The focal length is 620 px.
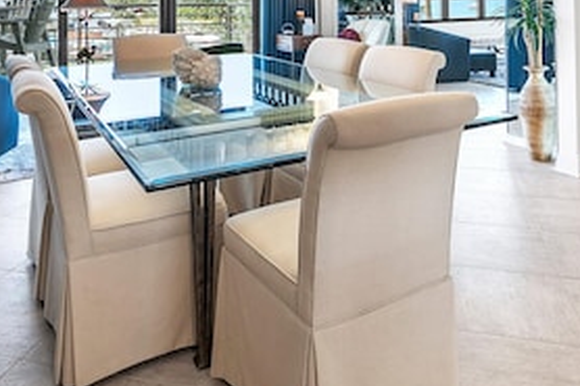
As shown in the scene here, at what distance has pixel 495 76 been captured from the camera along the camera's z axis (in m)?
8.48

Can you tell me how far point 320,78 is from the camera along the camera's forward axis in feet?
10.5

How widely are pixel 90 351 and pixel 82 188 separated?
0.48m

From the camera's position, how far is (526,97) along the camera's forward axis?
4371mm

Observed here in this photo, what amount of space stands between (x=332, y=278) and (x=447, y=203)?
384 millimetres

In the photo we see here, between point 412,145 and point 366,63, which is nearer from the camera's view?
point 412,145

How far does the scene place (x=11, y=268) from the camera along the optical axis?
283cm

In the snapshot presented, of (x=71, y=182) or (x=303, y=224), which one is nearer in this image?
(x=303, y=224)

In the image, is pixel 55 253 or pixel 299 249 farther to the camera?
pixel 55 253

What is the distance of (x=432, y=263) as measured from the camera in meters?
1.65

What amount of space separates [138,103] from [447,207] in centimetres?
156

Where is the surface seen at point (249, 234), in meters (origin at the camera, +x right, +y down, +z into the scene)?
(-0.11, 0.11, 1.76)

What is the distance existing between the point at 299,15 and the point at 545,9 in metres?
3.70

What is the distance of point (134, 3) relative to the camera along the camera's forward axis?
6.53 m

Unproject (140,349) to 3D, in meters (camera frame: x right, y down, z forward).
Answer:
(-0.46, 0.47, 2.04)

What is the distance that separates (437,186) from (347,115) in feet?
1.36

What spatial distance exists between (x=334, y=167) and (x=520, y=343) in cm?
121

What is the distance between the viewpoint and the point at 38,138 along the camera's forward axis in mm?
1901

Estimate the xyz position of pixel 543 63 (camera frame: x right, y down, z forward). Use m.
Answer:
(1.82, -0.93, 4.31)

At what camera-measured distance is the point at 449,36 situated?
749cm

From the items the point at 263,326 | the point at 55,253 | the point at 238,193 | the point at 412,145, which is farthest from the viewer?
the point at 238,193

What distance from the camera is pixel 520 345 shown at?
2163 mm

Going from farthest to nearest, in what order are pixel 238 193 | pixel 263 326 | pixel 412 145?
pixel 238 193 → pixel 263 326 → pixel 412 145
